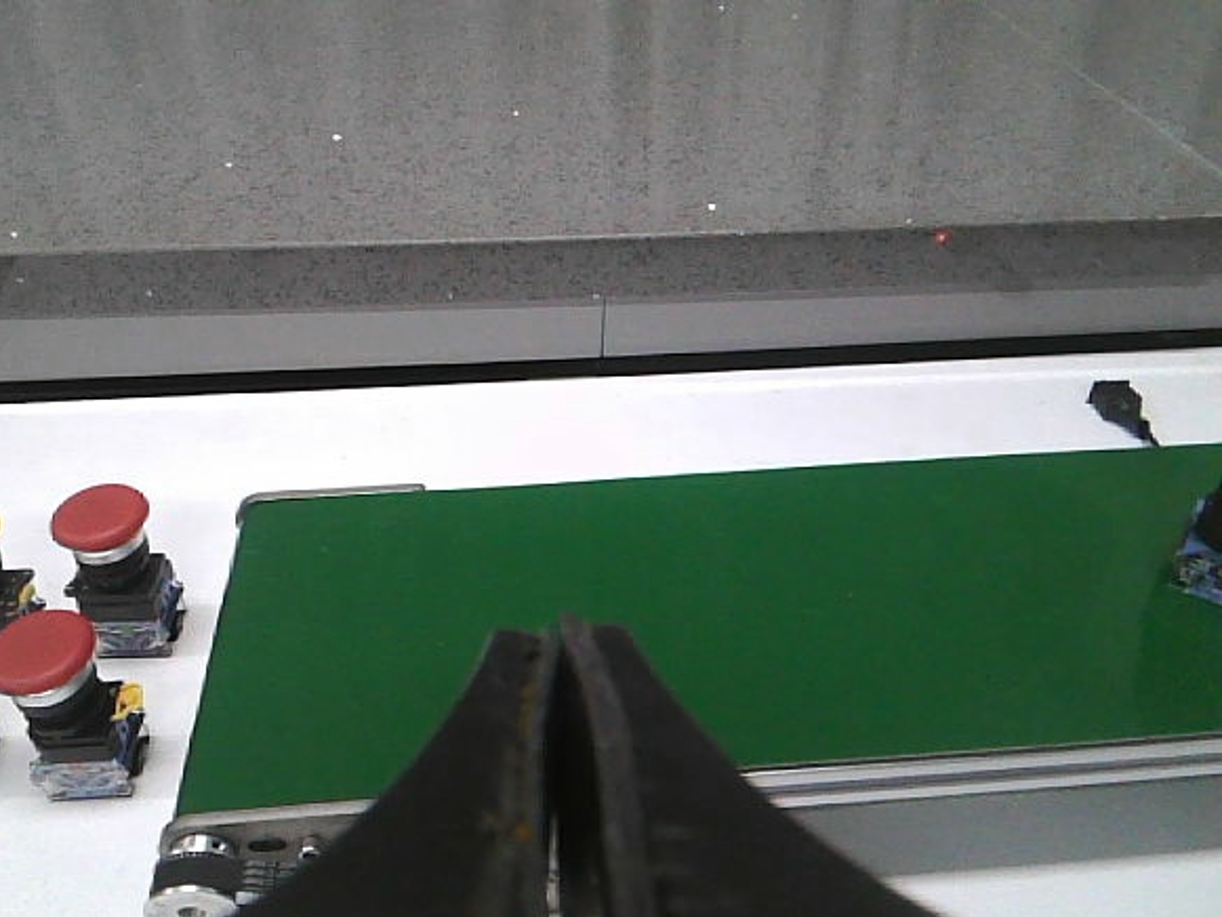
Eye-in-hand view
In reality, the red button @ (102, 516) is 3.6 centimetres wide.
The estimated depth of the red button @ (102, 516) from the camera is 42.3 centimetres.
